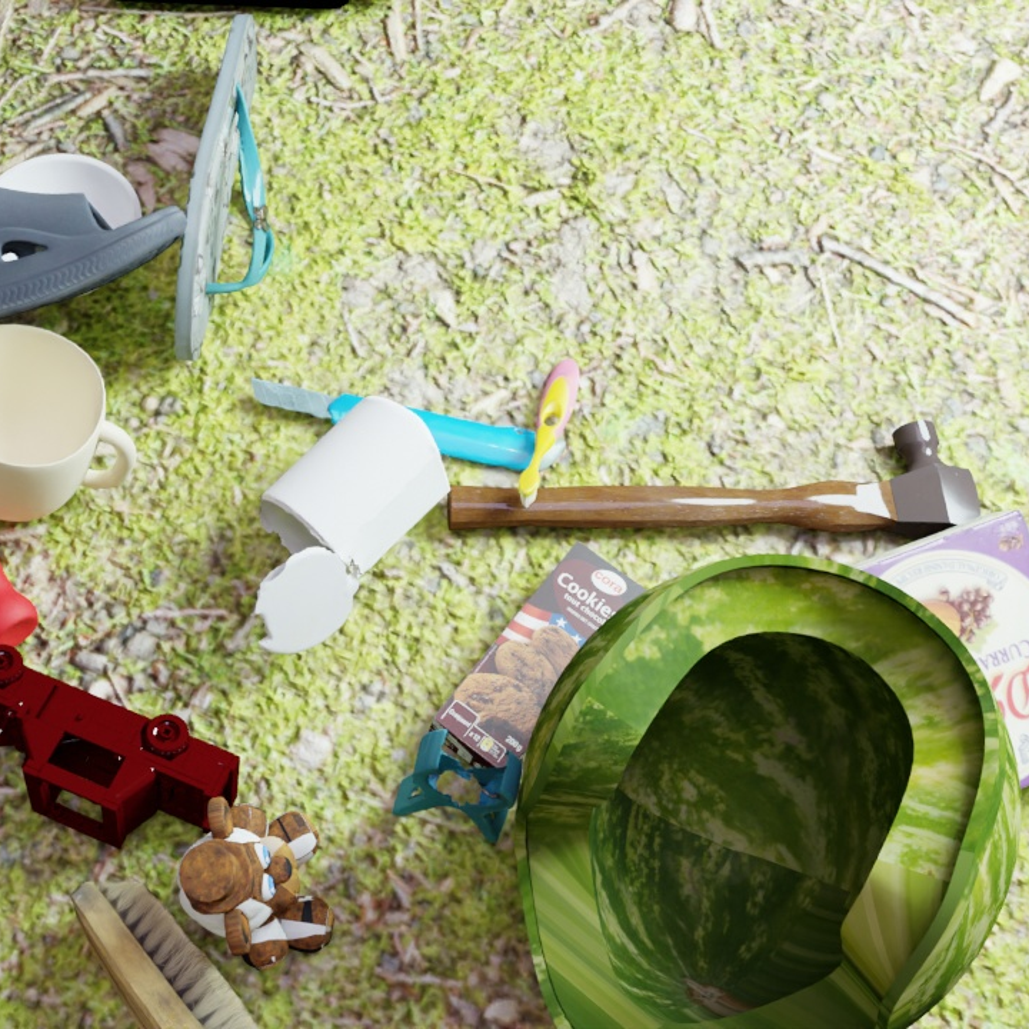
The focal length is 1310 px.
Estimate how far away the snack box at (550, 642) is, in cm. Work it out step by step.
Edges: (608, 562), (460, 760)
Actual size ≈ 14.4 cm
Apparent size = √((608 - 460)² + (760 - 562)²) = 247 px
Distance = focal length · actual size / apparent size = 1310 · 14.4 / 247 = 76.4 cm
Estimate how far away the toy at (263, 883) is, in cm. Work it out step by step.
Edges: (254, 806), (254, 966)
Actual size ≈ 8.3 cm
Apparent size = 966 - 806 = 160 px
Distance = focal length · actual size / apparent size = 1310 · 8.3 / 160 = 68.0 cm
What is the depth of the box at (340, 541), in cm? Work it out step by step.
Edges: (431, 432), (261, 642)
Actual size ≈ 15.9 cm
Apparent size = √((431 - 261)² + (642 - 432)²) = 270 px
Distance = focal length · actual size / apparent size = 1310 · 15.9 / 270 = 77.1 cm
